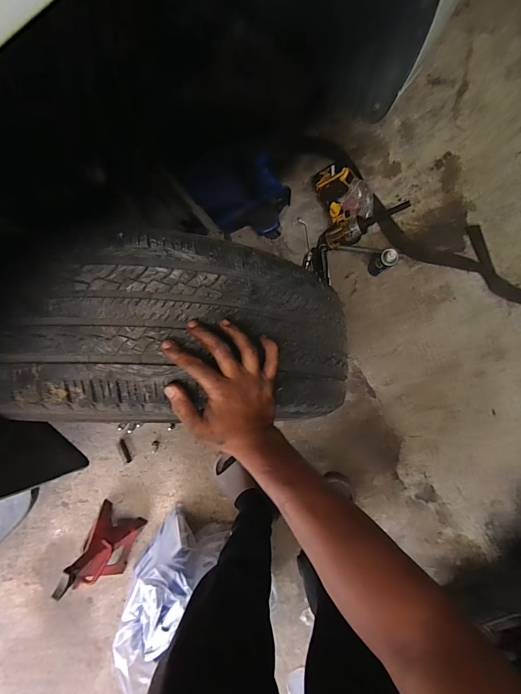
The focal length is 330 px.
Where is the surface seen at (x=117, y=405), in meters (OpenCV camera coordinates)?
(-0.163, 0.067, 0.375)

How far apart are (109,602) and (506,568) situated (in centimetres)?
129.1

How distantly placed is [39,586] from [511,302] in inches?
71.52

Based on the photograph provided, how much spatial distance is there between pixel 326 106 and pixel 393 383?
0.92m

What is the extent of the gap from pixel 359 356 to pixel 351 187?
1.818 ft

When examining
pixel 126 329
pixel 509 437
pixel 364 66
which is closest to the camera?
pixel 126 329

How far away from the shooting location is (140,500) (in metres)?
1.10

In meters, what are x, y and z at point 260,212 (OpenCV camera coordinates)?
(-0.001, -0.412, 1.007)

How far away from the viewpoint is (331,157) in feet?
3.63

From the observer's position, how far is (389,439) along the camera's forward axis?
3.618 feet

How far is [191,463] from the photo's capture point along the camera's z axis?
43.66 inches

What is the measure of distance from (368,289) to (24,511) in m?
1.08

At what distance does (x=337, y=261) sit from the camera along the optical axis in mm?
1113

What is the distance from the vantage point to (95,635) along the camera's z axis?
1.08m

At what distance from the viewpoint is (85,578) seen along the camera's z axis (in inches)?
35.91

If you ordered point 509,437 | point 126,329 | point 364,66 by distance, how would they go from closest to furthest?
1. point 126,329
2. point 364,66
3. point 509,437

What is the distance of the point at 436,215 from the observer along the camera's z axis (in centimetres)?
109.9

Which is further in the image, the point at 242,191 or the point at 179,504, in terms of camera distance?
the point at 179,504

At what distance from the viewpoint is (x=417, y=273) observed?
42.89 inches

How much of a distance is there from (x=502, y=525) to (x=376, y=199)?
114.9cm

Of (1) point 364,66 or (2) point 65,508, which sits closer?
(1) point 364,66

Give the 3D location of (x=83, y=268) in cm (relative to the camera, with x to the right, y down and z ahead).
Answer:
(-20.5, -9.0, 38.0)
